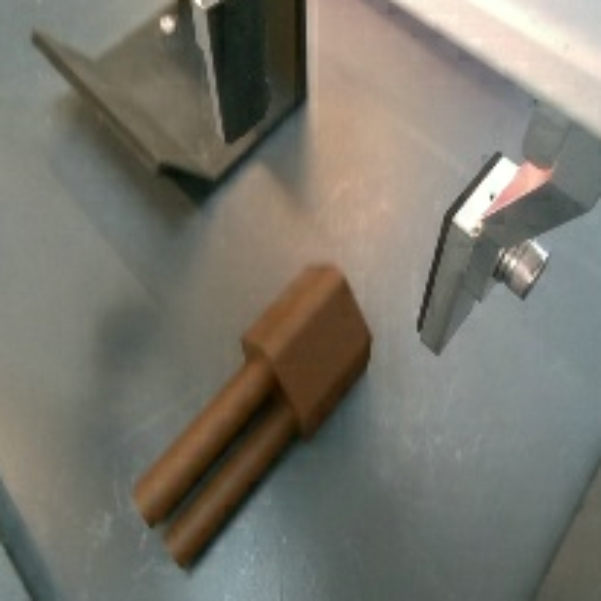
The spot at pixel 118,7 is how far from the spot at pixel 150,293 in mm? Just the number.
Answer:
195
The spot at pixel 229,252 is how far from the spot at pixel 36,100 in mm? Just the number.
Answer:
163
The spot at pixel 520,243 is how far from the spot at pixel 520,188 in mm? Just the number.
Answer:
9
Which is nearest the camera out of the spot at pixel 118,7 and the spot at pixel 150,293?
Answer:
spot at pixel 150,293
